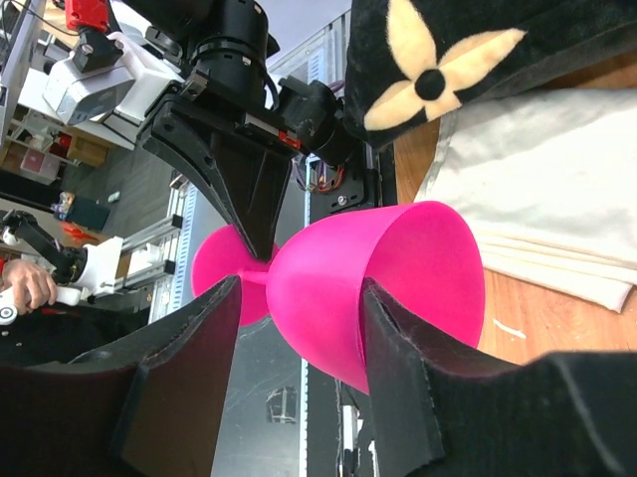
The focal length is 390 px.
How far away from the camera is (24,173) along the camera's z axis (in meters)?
4.05

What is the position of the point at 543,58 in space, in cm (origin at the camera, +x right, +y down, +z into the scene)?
(19.2, -15.0, 32.2)

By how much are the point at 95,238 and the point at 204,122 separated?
3006 millimetres

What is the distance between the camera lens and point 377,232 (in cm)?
15.0

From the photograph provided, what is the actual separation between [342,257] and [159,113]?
0.562 feet

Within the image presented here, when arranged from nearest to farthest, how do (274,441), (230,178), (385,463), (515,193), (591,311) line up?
(385,463)
(230,178)
(591,311)
(515,193)
(274,441)

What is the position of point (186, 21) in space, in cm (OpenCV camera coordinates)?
(-9.2, -15.4, 27.4)

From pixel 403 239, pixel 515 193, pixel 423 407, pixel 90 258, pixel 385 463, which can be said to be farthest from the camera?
pixel 90 258

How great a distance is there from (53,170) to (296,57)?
458.2 centimetres

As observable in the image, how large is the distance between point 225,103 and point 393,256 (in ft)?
0.52

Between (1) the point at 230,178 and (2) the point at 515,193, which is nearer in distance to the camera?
(1) the point at 230,178

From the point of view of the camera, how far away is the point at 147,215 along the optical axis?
297.2cm

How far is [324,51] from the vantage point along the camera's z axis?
0.72m

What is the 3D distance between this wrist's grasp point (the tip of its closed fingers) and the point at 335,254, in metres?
0.02

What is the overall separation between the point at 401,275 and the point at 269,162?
0.14 meters

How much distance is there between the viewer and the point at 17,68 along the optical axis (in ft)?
2.17

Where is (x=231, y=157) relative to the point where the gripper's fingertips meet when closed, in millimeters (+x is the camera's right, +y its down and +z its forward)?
(-53, -75, 124)

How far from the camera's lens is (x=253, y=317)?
27.7 cm

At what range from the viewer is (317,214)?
1.954 feet

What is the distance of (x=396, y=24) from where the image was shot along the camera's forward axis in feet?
1.19

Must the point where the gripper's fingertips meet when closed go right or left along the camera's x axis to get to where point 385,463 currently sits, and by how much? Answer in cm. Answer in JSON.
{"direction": "right", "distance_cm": 2.4}

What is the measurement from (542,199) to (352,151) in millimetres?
267

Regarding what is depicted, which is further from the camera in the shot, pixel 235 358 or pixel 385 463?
pixel 235 358

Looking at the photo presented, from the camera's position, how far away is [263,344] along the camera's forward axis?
1.935 ft

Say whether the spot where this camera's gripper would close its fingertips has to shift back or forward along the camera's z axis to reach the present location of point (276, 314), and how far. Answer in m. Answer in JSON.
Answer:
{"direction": "forward", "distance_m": 0.033}

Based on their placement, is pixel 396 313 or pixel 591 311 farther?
pixel 591 311

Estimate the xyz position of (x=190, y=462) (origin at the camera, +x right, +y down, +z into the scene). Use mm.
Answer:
(-29, 52, 88)
